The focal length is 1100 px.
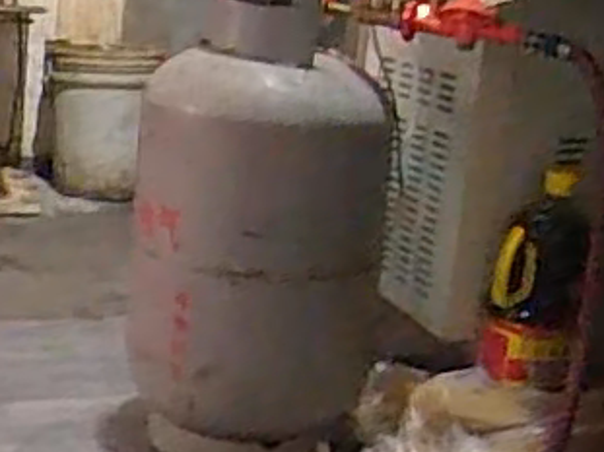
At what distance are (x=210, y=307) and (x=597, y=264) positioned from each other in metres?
0.427

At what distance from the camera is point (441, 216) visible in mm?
1393

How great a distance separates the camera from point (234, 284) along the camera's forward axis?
4.091ft

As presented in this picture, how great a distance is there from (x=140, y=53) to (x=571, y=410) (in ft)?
5.489

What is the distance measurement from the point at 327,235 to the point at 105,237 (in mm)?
877

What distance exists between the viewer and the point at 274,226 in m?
1.238

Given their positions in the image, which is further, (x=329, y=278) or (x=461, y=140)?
(x=461, y=140)

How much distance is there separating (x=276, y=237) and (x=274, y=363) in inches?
5.75

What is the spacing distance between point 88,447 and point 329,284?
36.6cm

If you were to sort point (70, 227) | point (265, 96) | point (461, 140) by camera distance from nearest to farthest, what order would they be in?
1. point (265, 96)
2. point (461, 140)
3. point (70, 227)

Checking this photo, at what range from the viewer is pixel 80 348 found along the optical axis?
1.732 metres

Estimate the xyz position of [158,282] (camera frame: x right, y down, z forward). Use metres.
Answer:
(-0.167, 0.065, 1.285)

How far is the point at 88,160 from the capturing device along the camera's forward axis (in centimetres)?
256.9

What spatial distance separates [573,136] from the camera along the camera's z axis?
1.266m

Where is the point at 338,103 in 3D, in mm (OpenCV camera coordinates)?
(41, -136, 1217)

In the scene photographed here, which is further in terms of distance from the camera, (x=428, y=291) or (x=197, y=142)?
(x=428, y=291)

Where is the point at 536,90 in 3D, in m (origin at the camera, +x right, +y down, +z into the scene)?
(0.284, -0.164, 1.320)

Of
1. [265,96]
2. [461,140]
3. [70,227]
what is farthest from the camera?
[70,227]

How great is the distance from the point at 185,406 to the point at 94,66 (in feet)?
4.988

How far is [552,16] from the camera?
1.207 m

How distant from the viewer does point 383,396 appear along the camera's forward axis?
4.335 feet

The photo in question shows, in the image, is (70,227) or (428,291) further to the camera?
(70,227)

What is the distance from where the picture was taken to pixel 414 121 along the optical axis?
139.5cm
